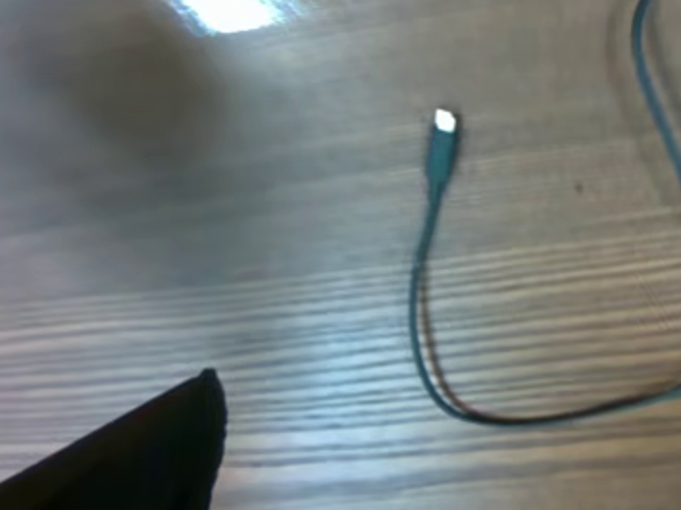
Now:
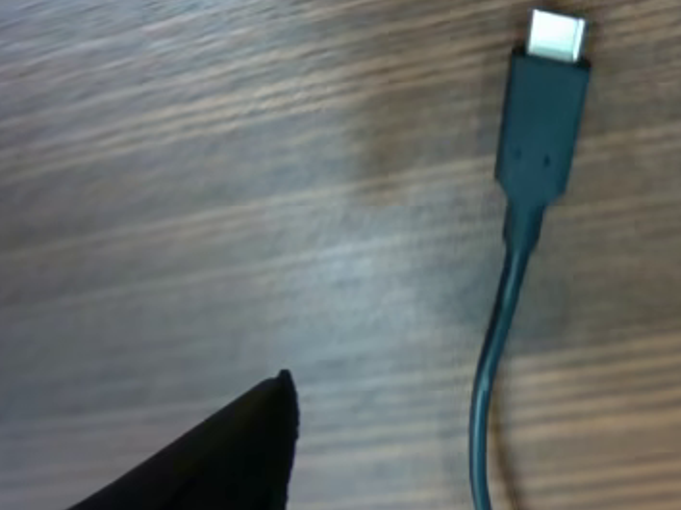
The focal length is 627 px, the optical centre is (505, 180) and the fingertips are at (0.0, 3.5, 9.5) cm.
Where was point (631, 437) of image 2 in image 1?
[486, 309]
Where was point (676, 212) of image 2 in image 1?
[495, 194]
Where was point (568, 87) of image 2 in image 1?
[449, 140]
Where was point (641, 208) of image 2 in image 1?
[481, 191]
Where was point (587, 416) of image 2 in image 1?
[465, 295]
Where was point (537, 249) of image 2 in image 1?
[440, 207]
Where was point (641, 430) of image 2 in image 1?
[490, 304]
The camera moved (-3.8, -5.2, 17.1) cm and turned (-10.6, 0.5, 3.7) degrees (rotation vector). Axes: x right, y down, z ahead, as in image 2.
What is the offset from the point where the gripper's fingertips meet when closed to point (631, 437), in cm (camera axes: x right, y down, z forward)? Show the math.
Same point in image 1: (486, 309)
Lens distortion: small
With the camera's turn undone = (486, 309) rotated by (10.6, -0.5, -3.7) degrees = (485, 192)
Disparity in y = 192 − 437 = -245 px
Pixels from centre = 192 − 180 = 12 px
Depth = (focal length × move down − pixels from centre × move ahead) / disparity = (627 × (-5.2) − 12 × 17.1) / (-245) = (-3260.4 − 205.2) / (-245) = -3465.6 / (-245) = 14.1 cm
Right of the camera = (x − centre x) × depth / focal length = (631 − 505) × 14.1 / 627 = 2.8 cm
Down from the camera = (y − centre y) × depth / focal length = (437 − 180) × 14.1 / 627 = 5.8 cm
From the fingertips = (right, down, depth) − fingertips = (2.8, 5.8, 14.1) − (0.0, 3.5, 9.5) = (2.8, 2.3, 4.6) cm
Between the fingers? no
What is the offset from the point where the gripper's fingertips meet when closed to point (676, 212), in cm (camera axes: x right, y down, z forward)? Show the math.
Same point in image 1: (495, 194)
Lens distortion: small
With the camera's turn undone = (495, 194) rotated by (10.6, -0.5, -3.7) degrees = (486, 78)
Disparity in x = 486 − 676 = -190 px
Pixels from centre = 486 − 505 = -19 px
Depth = (focal length × move right − pixels from centre × move ahead) / disparity = (627 × (-3.8) − (-19) × 17.1) / (-190) = (-2382.6 − (-324.9)) / (-190) = -2057.7 / (-190) = 10.8 cm
Right of the camera = (x − centre x) × depth / focal length = (676 − 505) × 10.8 / 627 = 2.9 cm
Down from the camera = (y − centre y) × depth / focal length = (212 − 180) × 10.8 / 627 = 0.6 cm
From the fingertips = (right, down, depth) − fingertips = (2.9, 0.6, 10.8) − (0.0, 3.5, 9.5) = (2.9, -2.9, 1.3) cm
Between the fingers? no
